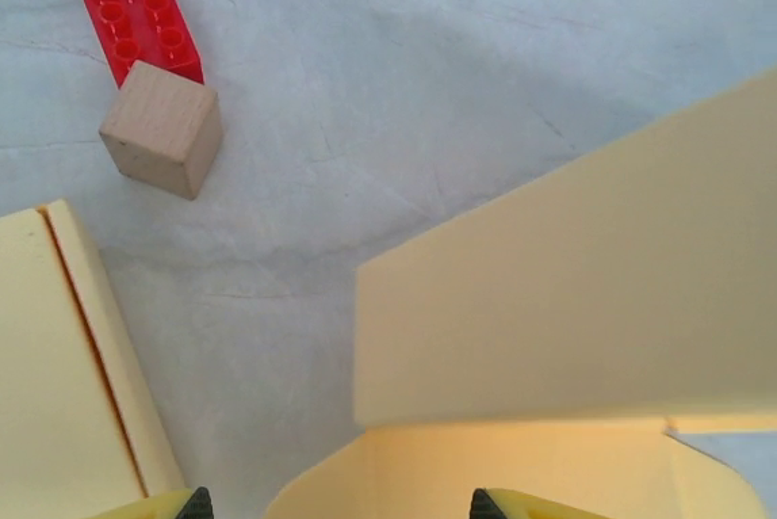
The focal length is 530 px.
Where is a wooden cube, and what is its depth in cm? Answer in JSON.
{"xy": [161, 128], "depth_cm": 17.4}
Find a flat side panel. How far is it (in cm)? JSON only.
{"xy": [6, 382], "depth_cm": 14.0}
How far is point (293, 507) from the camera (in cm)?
18.1
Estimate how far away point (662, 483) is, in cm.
20.3
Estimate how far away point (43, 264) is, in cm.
14.8
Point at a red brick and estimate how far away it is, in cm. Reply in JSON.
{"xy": [141, 30], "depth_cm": 19.2}
